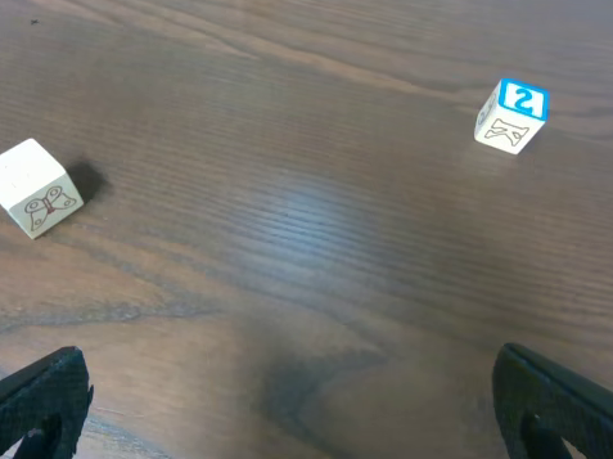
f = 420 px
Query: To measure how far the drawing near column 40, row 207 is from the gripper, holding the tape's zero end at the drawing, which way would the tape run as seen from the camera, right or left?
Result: right
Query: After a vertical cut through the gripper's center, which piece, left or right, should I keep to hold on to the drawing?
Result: left
